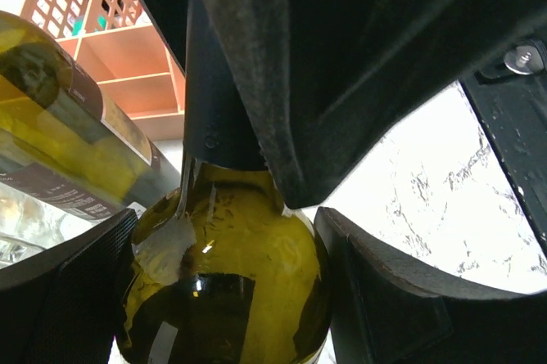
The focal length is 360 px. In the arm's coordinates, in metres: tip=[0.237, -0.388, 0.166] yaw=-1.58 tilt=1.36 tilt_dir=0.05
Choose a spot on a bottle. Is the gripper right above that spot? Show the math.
Bottle: pixel (2, 105)
Where the gripper would land: (279, 280)
Offset right in the image ≈ -0.087 m
Offset up in the image ≈ 0.042 m
Image right, in the arm's axes = (cos(yaw), sin(yaw)) = (cos(-1.58), sin(-1.58)) = (-0.009, -1.000)
Image up, in the arm's axes = (-sin(yaw), cos(yaw)) = (1.000, -0.009)
Move = offset right * image right + offset up * image up = -0.087 * (-0.009, -1.000) + 0.042 * (1.000, -0.009) = (0.043, 0.087) m
Goal = tip + move = (0.237, -0.388) + (0.043, 0.087) = (0.280, -0.301) m
Distance to move = sqrt(0.043^2 + 0.087^2) = 0.097 m
Lined up (within 0.02 m)? 0.097 >= 0.02, so no
